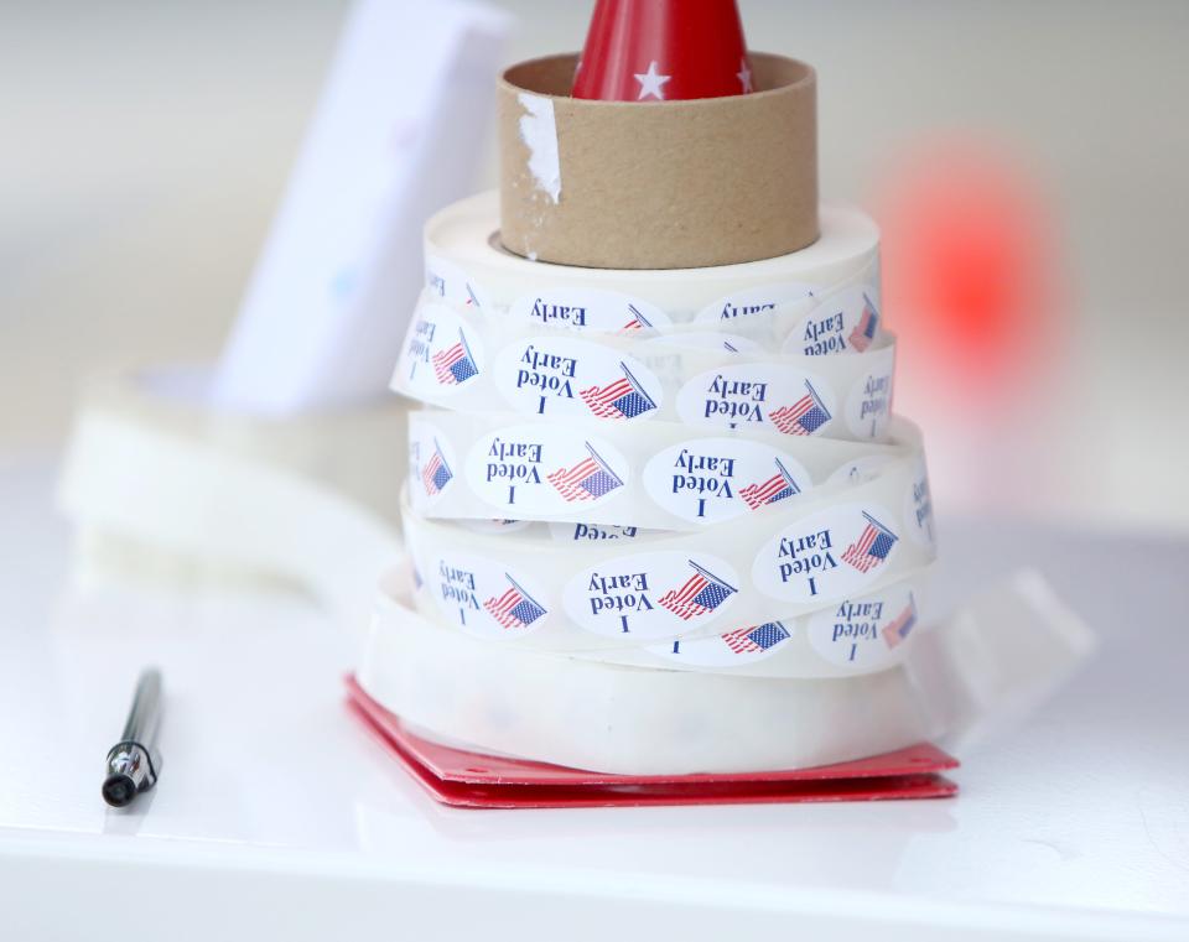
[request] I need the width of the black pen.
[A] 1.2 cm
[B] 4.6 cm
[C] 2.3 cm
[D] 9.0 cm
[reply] [A] 1.2 cm
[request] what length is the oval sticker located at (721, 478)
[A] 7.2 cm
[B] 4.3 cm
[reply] [B] 4.3 cm
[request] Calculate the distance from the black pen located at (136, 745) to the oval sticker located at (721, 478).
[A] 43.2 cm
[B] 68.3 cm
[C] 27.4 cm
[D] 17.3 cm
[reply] [D] 17.3 cm
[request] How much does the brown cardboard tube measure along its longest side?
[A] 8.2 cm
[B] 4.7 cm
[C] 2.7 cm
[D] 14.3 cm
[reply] [A] 8.2 cm
